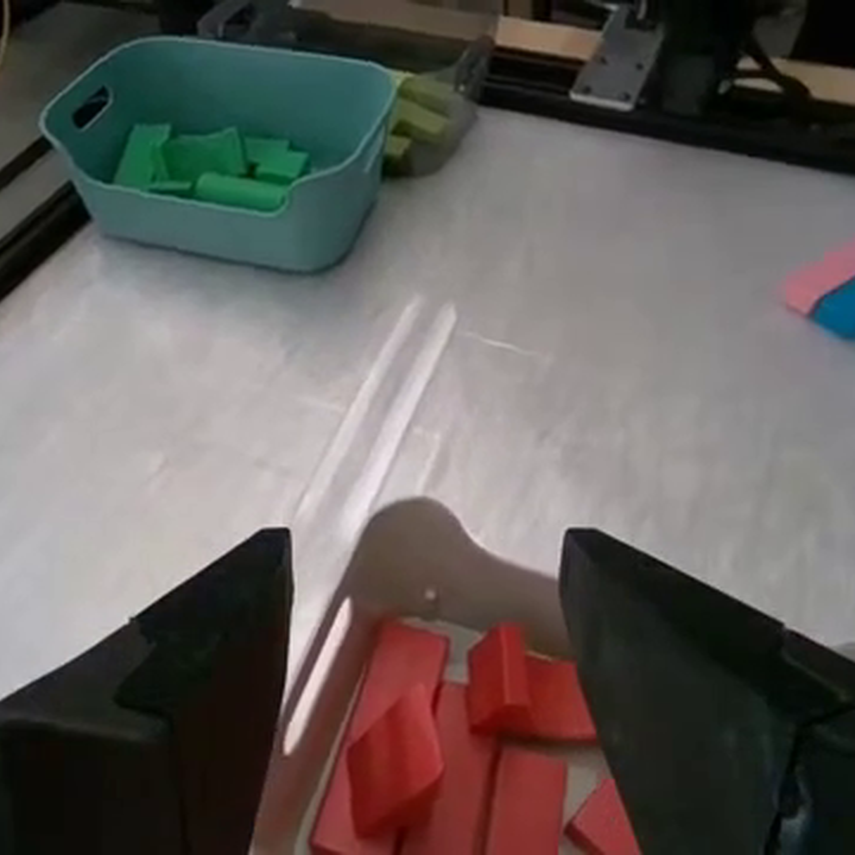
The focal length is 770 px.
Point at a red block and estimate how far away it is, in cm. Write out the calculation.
Position in the image: (533, 773)
Edge pixels: (493, 800), (561, 806)
Size in pixels = √((561 − 493)² + (806 − 800)²) = 68 px
Actual size ≈ 2.5 cm
Depth = focal length × actual size ÷ size in pixels = 770 × 2.5 ÷ 68 = 28.3 cm
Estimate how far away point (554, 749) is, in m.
0.297
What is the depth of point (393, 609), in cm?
32.2
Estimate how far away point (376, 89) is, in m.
0.524
